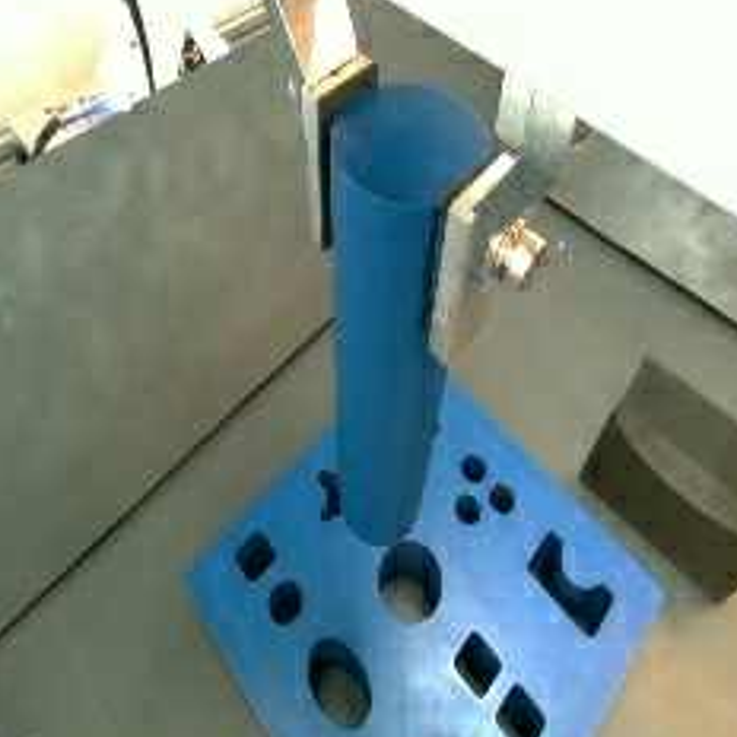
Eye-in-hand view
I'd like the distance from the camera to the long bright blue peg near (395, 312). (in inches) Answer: The camera is 5.3 in from the long bright blue peg near (395, 312).
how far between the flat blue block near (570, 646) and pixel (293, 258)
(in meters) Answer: Approximately 0.331 m.
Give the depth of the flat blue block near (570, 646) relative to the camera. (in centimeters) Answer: Estimated at 30.9 cm.
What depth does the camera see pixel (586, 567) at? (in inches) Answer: 13.2 in.
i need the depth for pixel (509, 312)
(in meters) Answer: Depth: 0.517 m.
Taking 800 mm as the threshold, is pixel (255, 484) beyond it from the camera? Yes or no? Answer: no
